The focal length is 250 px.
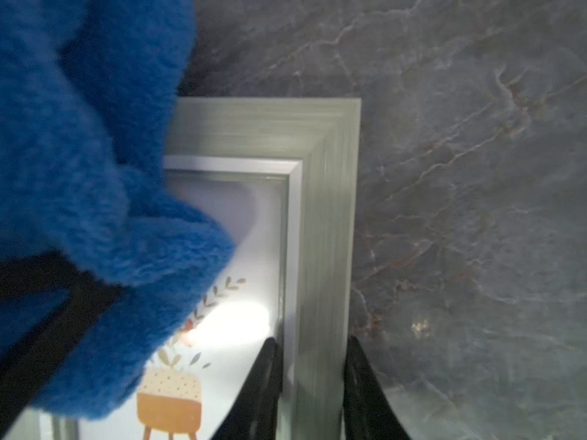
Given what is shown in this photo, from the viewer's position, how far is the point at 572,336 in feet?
0.286

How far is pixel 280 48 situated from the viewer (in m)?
0.094

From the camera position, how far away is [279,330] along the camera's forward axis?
9.6cm

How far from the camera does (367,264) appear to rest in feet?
0.318

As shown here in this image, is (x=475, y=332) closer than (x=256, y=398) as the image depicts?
No

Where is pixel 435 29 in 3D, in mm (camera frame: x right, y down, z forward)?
(50, -63, 84)

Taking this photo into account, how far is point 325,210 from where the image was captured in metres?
0.083

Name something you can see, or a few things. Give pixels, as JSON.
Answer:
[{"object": "glass", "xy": [258, 235]}, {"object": "cloth", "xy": [67, 152]}]

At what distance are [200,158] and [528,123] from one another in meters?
0.115

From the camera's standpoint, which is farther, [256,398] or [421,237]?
[421,237]

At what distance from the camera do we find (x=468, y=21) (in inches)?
3.23

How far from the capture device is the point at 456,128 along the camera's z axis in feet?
0.283

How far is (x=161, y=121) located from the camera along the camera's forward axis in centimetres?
8.1

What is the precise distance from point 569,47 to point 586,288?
0.079 m

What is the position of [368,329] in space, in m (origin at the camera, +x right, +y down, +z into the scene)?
(0.031, 0.041, 0.100)

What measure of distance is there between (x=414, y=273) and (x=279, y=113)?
0.245 ft

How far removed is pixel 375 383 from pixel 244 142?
8.1cm
